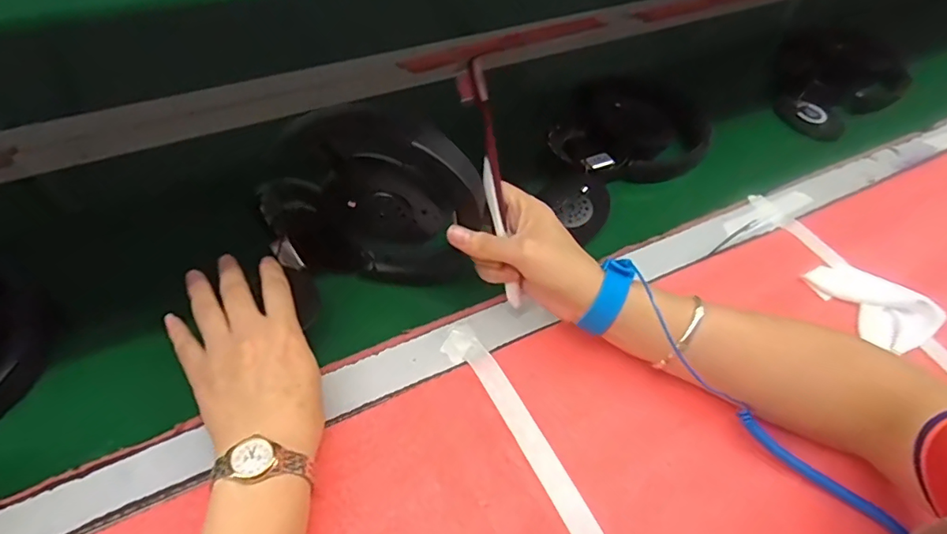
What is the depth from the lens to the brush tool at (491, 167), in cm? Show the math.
Edges: (466, 67), (521, 305)
True size across the view ≈ 18.2 cm
Size in the image = sqrt((521 - 466)^2 + (305 - 67)^2) = 244 px
Focal length ≈ 520 px
Depth = focal length * true size / size in the image = 520 * 18.2 / 244 = 38.8 cm
